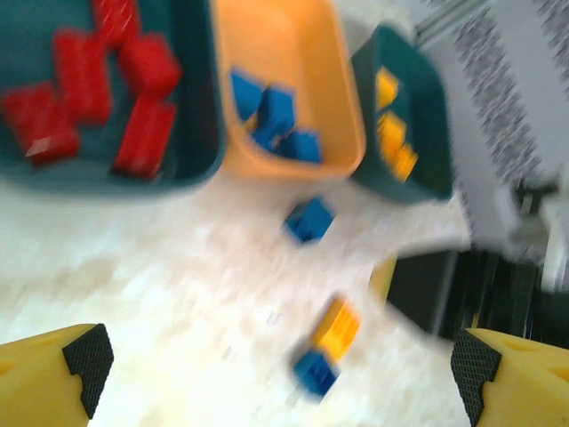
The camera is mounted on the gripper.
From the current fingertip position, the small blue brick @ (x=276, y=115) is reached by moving 0 inches left, 0 inches up and 11 inches forward.
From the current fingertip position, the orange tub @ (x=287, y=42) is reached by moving 0 inches right, 3 inches up and 16 inches forward.
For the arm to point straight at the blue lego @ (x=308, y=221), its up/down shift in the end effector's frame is 3 inches down.
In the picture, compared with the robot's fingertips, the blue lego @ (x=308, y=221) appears higher.
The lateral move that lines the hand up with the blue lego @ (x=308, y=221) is 1 inch right.
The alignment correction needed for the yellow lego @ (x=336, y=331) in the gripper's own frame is 2 inches right and 7 inches down.
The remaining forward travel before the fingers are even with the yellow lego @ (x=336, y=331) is 8 inches.
